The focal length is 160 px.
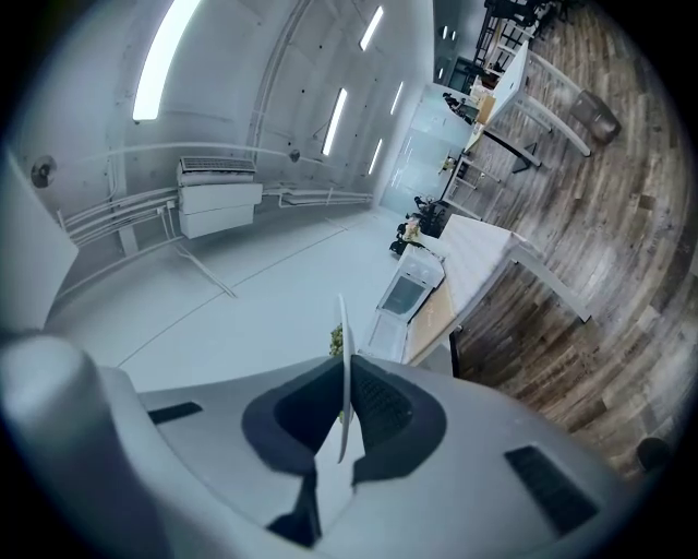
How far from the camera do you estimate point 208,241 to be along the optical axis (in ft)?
5.25

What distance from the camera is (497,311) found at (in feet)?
3.70

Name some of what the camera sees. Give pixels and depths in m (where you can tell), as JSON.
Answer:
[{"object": "plate", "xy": [347, 347]}, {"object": "microwave", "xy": [406, 293], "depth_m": 1.013}]

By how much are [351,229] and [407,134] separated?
177.77 inches

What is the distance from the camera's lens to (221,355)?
79.5 cm

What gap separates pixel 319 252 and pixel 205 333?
1581 mm

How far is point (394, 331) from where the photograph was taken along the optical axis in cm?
100.0

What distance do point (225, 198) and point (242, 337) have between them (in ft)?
4.76

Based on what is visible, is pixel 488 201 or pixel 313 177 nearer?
pixel 488 201

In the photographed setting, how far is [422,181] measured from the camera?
4.86 m

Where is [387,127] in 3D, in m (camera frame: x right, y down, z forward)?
(1.363, -5.243, 4.534)

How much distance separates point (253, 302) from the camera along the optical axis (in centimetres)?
120.2

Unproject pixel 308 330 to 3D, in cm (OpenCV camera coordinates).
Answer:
(-30.6, 40.4, 118.2)

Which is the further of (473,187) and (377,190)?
(377,190)

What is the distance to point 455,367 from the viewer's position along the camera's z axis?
1.28m

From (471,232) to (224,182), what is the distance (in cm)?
217.7

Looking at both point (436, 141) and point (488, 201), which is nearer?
point (488, 201)

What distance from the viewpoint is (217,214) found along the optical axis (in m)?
1.41
